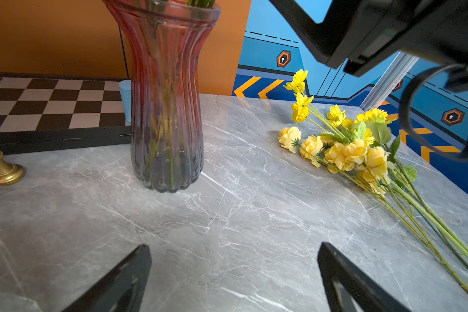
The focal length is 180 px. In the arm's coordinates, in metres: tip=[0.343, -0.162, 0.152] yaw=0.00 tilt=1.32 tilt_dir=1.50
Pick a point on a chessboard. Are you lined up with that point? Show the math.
Chessboard: at (59, 106)
Going straight down, the gripper lands at: (203, 306)
Offset right in the image ≈ -0.264 m
Offset up in the image ≈ 0.218 m
Image right, in the arm's axes = (cos(yaw), sin(yaw)) = (cos(0.00), sin(0.00)) = (1.000, 0.000)
Image up, in the arm's axes = (-sin(yaw), cos(yaw)) = (0.000, 1.000)
Move = offset right * image right + offset up * image up = -0.264 * (1.000, 0.000) + 0.218 * (0.000, 1.000) = (-0.264, 0.218) m
New position = tip + move = (0.343, -0.162) + (-0.264, 0.218) = (0.079, 0.056) m
Distance to move = sqrt((-0.264)^2 + 0.218^2) = 0.342 m
Lined up (within 0.02 m)? 0.342 >= 0.02, so no
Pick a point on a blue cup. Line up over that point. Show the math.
Blue cup: at (125, 99)
Going straight down, the gripper lands at: (203, 306)
Offset right in the image ≈ -0.156 m
Offset up in the image ≈ 0.211 m
Image right, in the arm's axes = (cos(yaw), sin(yaw)) = (cos(0.00), sin(0.00)) = (1.000, 0.000)
Image up, in the arm's axes = (-sin(yaw), cos(yaw)) = (0.000, 1.000)
Move = offset right * image right + offset up * image up = -0.156 * (1.000, 0.000) + 0.211 * (0.000, 1.000) = (-0.156, 0.211) m
New position = tip + move = (0.343, -0.162) + (-0.156, 0.211) = (0.187, 0.049) m
Distance to move = sqrt((-0.156)^2 + 0.211^2) = 0.262 m
Already lined up (within 0.02 m)? 0.262 >= 0.02, so no
